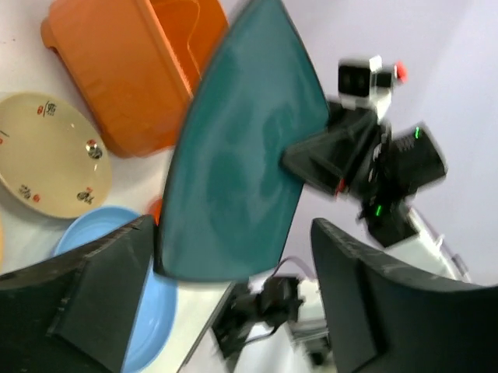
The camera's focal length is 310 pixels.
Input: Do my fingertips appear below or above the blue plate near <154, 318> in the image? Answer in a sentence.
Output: In the image, the fingertips are above the blue plate near <154, 318>.
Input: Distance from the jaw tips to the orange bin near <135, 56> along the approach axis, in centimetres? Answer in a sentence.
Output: The forward distance from the fingertips along the approach axis to the orange bin near <135, 56> is 26.8cm.
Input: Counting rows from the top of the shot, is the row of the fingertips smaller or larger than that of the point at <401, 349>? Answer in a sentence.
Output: The row number is smaller for the fingertips.
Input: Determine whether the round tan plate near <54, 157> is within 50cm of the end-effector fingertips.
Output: Yes
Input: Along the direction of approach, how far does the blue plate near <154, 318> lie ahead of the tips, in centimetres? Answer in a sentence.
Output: Measured along the approach axis, the fingertips are short of the blue plate near <154, 318> by 4.4cm.
